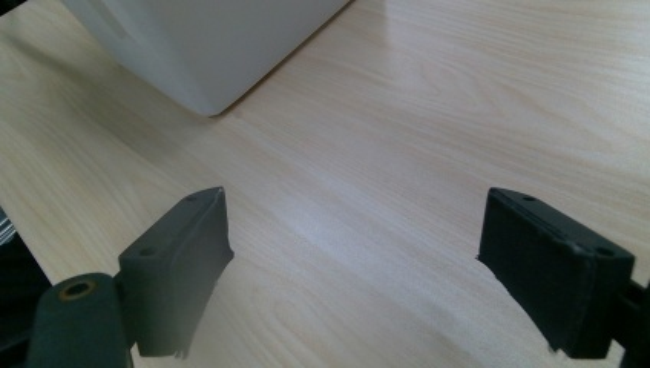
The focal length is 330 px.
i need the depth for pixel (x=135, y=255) It's roughly 6.6 cm from the lens.
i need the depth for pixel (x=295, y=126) It's roughly 21.8 cm from the lens.
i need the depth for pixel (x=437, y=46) It's roughly 23.3 cm from the lens.
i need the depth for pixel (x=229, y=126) It's roughly 22.9 cm from the lens.
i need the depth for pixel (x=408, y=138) It's roughly 19.7 cm from the lens.
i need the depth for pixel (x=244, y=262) It's roughly 17.4 cm from the lens.
